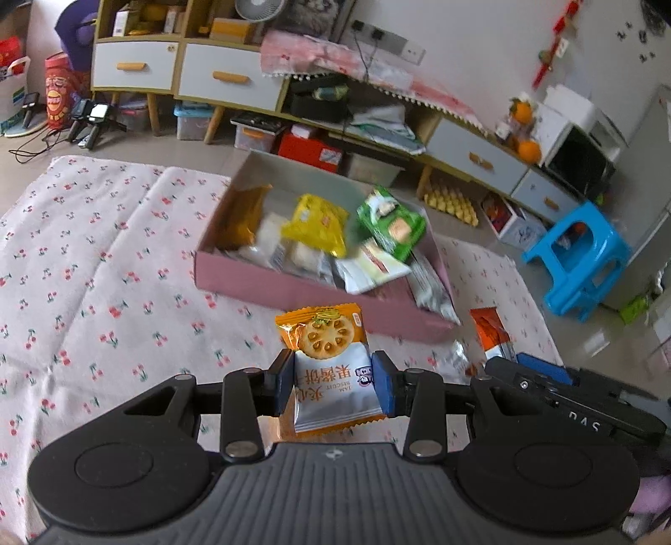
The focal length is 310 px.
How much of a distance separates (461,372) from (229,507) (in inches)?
11.45

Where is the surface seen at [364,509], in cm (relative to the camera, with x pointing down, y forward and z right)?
(3.9, 4.3, 0.5)

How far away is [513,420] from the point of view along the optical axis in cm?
6.5

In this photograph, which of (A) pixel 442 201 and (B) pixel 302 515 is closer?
(B) pixel 302 515

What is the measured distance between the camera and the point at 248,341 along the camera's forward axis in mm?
247

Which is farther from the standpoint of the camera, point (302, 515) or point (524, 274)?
point (524, 274)

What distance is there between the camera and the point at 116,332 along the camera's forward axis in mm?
206

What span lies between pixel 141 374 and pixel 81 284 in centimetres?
11.2

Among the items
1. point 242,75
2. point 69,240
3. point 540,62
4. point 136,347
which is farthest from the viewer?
point 540,62

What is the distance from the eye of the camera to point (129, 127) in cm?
92.5

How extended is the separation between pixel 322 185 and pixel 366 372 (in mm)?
307

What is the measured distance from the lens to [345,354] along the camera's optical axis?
0.143 meters

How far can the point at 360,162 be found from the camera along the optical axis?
1117mm

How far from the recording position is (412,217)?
1.068ft

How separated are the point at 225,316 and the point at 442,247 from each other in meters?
0.338

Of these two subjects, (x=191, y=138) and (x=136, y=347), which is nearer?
(x=136, y=347)

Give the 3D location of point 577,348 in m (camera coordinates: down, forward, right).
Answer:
(0.279, 1.039, 1.072)

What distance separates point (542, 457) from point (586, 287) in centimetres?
148.0

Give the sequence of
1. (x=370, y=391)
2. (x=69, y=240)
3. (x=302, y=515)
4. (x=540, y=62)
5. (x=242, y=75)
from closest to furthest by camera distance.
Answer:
(x=302, y=515)
(x=370, y=391)
(x=69, y=240)
(x=242, y=75)
(x=540, y=62)

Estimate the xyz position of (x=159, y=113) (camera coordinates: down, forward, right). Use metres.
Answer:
(-0.670, 0.951, -0.676)

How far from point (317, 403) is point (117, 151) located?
1.186 meters

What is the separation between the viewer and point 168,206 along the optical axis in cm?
31.4

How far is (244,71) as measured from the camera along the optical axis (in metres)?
0.810
